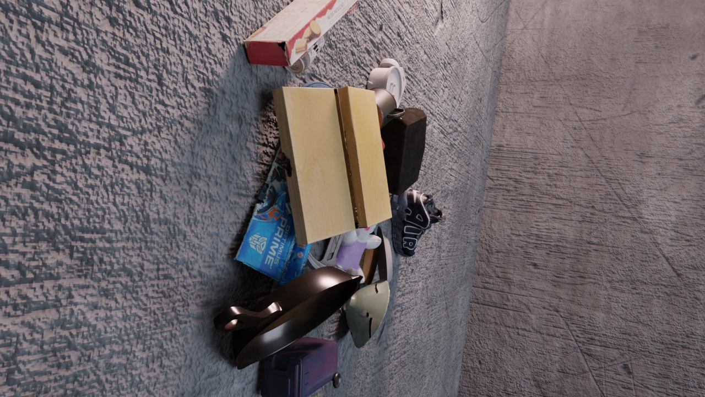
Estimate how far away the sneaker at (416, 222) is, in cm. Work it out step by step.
Opposite edges: (410, 188), (410, 256)
Physical size across the line of sight ≈ 19.7 cm
Size in the image = 256 - 188 = 68 px
Focal length ≈ 510 px
Depth = focal length × physical size / size in the image = 510 × 19.7 / 68 = 147.8 cm
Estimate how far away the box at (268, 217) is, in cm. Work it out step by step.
Opposite edges: (280, 149), (238, 261)
Physical size across the line of sight ≈ 20.3 cm
Size in the image = √((280 - 238)² + (261 - 149)²) = 120 px
Depth = focal length × physical size / size in the image = 510 × 20.3 / 120 = 86.3 cm
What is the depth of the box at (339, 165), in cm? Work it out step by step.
Opposite edges: (314, 87), (338, 235)
Physical size across the line of sight ≈ 26.0 cm
Size in the image = √((338 - 314)² + (235 - 87)²) = 150 px
Depth = focal length × physical size / size in the image = 510 × 26.0 / 150 = 88.4 cm
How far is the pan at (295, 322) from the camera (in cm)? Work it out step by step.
Opposite edges: (232, 342), (361, 278)
Physical size across the line of sight ≈ 21.4 cm
Size in the image = √((361 - 232)² + (342 - 278)²) = 144 px
Depth = focal length × physical size / size in the image = 510 × 21.4 / 144 = 75.8 cm
